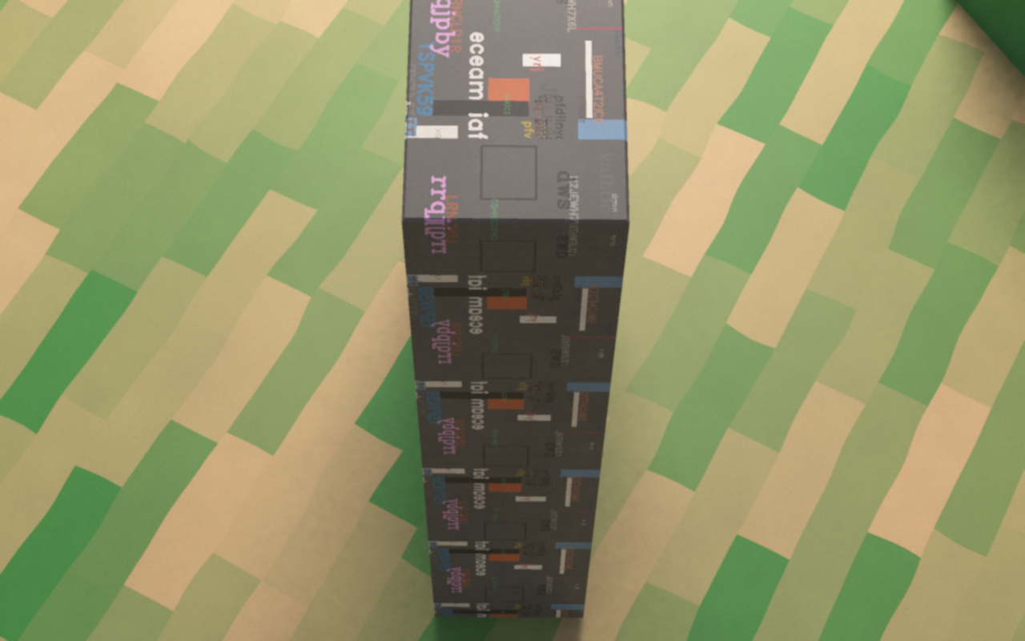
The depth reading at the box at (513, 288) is 50.6cm.
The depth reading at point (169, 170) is 82.2cm.
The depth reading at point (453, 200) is 47.8cm.
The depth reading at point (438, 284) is 50.4cm.
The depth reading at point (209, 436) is 76.5cm.
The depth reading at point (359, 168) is 82.3cm.
